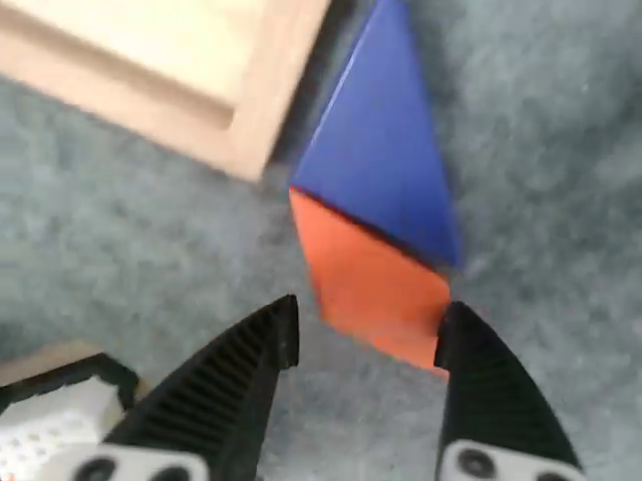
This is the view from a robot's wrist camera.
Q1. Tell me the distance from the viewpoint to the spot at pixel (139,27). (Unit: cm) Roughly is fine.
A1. 10 centimetres

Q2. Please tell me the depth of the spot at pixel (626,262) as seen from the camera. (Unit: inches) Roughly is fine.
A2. 5 inches

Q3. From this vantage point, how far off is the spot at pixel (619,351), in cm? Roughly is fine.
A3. 13 centimetres

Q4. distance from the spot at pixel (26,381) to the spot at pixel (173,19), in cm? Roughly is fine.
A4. 14 centimetres

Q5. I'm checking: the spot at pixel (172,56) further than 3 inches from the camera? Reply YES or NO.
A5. YES

